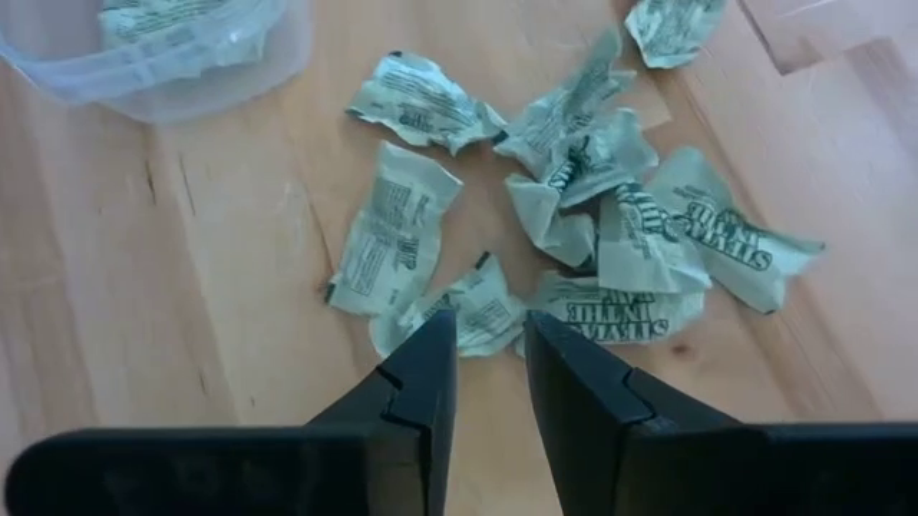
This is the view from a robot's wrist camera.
**In which direction, rightward or leftward from the camera, would a sideways sweep of the green-and-white sachet at pixel (380, 280) bring it into contact with the green sachet at pixel (753, 257)?
[A] rightward
[B] leftward**
A

**To line the green sachet at pixel (753, 257) up horizontally with the green-and-white sachet at pixel (380, 280) in the image, which way should it slide, left or right?
[A] right
[B] left**
B

